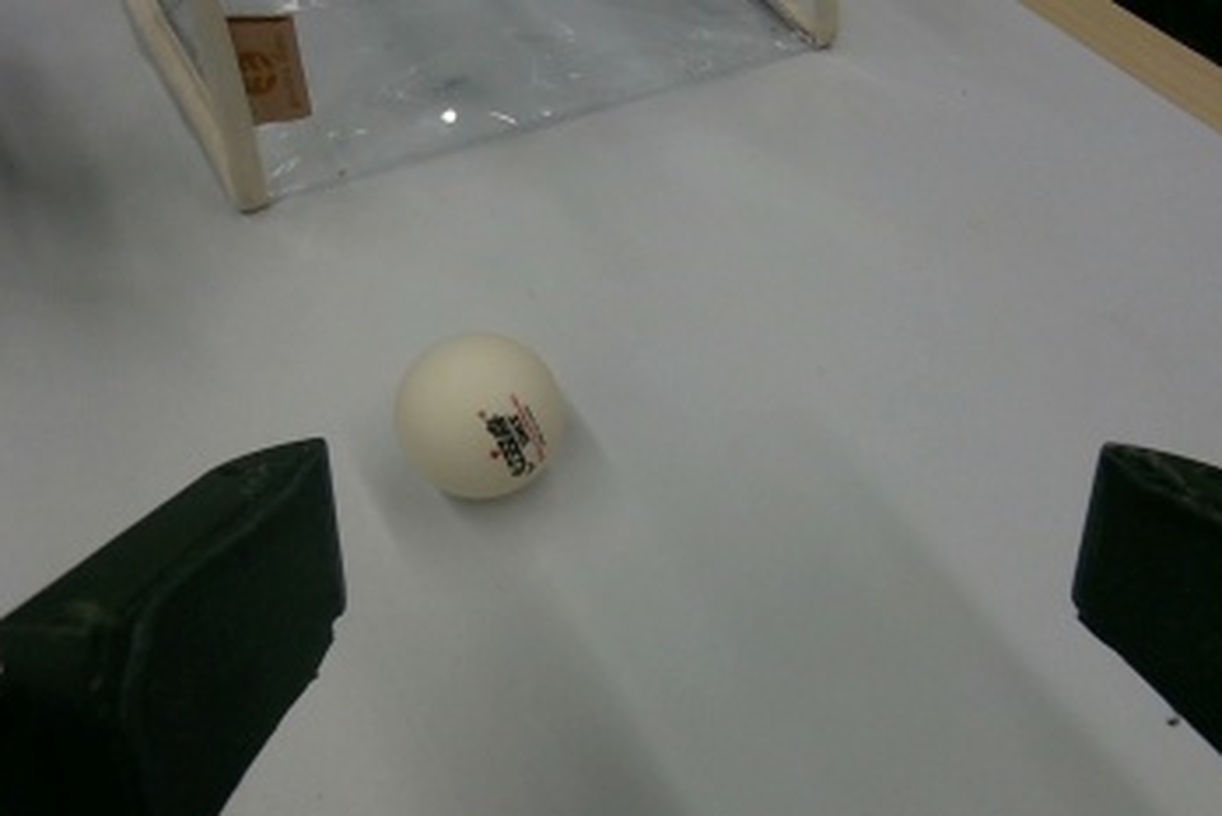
How far should the jaws open to grab the ping-pong ball? Tell me briefly.
Answer:
3.8cm
How far off is the ping-pong ball from whoever took this picture? Answer in a sentence.
Answer:
The depth is 16.7cm.
